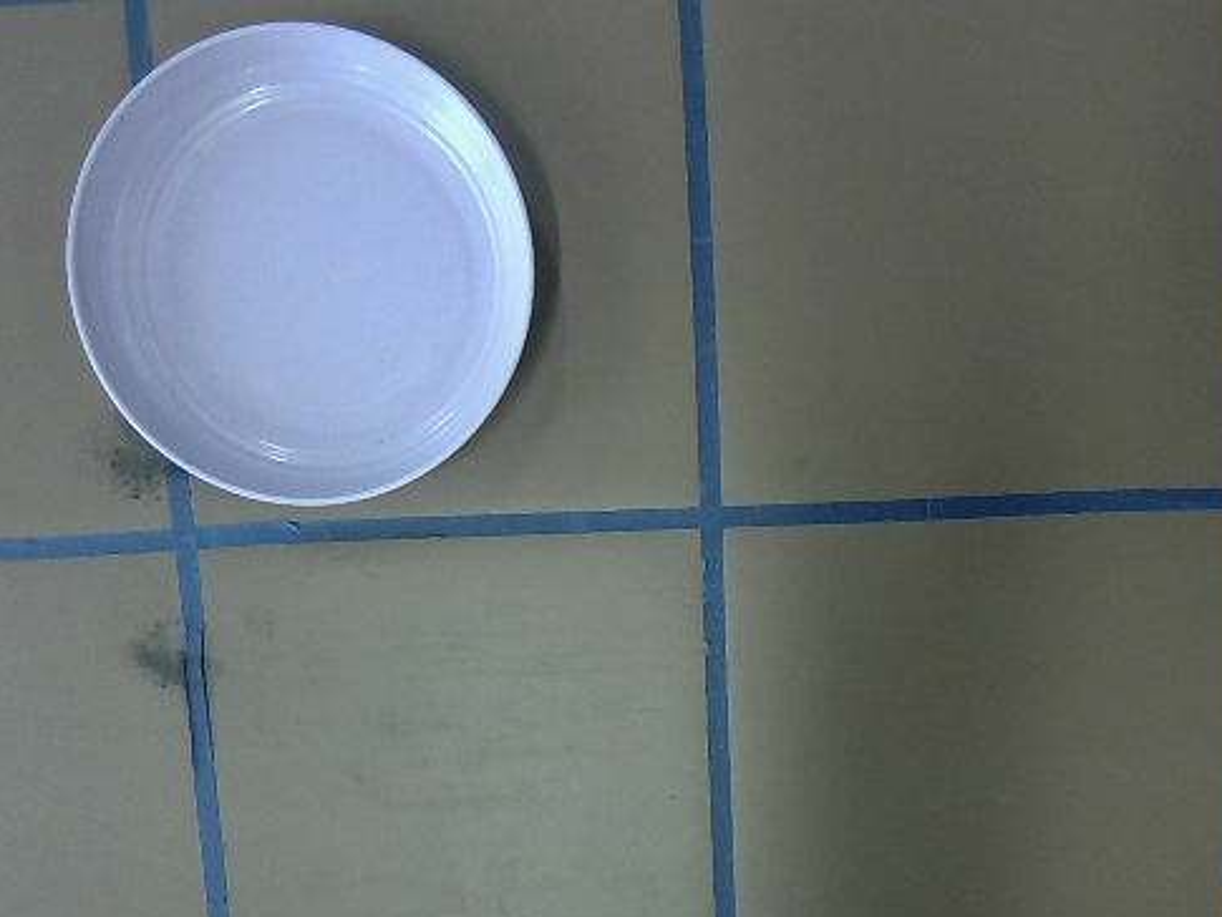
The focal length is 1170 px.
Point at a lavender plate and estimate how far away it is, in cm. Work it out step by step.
Position in the image: (301, 258)
Endpoints: (66, 264), (532, 264)
Apparent size = 532 - 66 = 466 px
True size ~ 20.0 cm
Distance = focal length * true size / apparent size = 1170 * 20.0 / 466 = 50.2 cm
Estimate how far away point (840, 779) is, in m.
0.54
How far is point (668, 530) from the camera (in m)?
0.53
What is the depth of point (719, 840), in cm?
54.6
